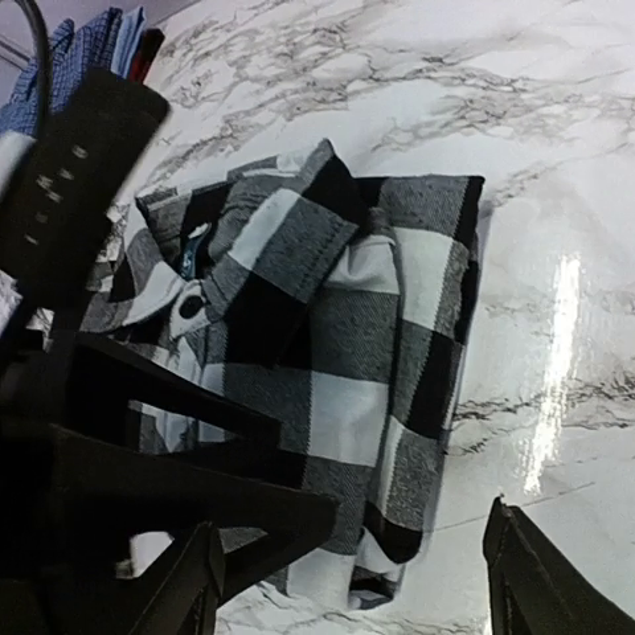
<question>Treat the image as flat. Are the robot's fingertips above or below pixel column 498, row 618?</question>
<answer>above</answer>
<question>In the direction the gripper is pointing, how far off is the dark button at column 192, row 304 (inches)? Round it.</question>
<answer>5</answer>
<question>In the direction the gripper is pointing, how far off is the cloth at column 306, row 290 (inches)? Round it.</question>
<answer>4</answer>
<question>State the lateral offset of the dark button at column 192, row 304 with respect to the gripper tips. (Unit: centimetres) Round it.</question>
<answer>left: 7</answer>
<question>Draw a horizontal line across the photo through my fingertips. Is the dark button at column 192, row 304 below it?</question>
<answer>no</answer>
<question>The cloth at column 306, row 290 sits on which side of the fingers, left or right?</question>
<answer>left</answer>
